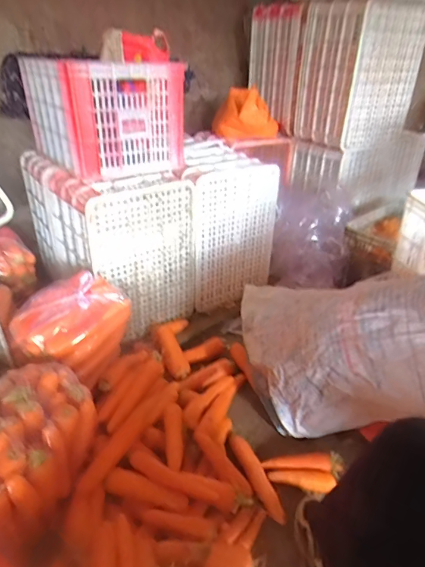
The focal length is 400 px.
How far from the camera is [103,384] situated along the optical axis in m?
1.056

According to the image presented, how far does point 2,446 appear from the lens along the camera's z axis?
710mm

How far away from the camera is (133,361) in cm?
117.1

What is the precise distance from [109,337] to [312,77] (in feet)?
5.746

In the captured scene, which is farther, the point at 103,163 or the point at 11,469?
the point at 103,163

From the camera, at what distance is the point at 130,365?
1.156 metres

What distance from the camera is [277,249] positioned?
1.704 metres

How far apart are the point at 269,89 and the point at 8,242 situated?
177.6 cm

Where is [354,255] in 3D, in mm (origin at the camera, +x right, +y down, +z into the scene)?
(580, -113, 1636)

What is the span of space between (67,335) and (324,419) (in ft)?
2.195

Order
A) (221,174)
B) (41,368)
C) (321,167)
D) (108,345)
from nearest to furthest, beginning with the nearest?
(41,368) < (108,345) < (221,174) < (321,167)

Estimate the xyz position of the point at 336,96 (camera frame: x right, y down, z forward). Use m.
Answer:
(0.615, -0.927, 1.983)

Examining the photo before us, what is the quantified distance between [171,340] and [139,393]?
0.251 meters

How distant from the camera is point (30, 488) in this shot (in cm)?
70.2

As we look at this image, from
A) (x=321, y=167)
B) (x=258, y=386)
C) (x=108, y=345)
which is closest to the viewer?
(x=108, y=345)

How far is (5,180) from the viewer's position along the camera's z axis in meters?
1.769

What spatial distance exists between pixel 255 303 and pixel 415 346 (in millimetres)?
477

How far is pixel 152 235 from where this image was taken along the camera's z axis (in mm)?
1265

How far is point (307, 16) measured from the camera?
7.602ft

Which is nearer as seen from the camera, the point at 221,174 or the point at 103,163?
the point at 103,163

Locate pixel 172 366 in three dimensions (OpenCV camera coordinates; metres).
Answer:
(-0.123, 0.257, 1.241)

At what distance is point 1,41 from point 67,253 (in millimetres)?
1044

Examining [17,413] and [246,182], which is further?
[246,182]
